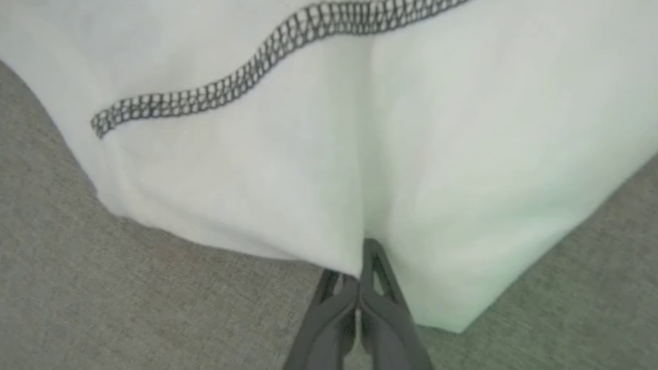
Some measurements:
Distance of the spot at column 435, row 24 from camera < 52 mm? Answer yes or no.
=> no
Distance of the spot at column 591, row 175 from camera < 50 mm? Answer yes or no.
=> no
Distance of the spot at column 405, row 328 from camera < 30 mm? Answer yes or no.
=> no
Distance of the spot at column 118, row 145 from camera < 60 mm? Answer yes or no.
=> no
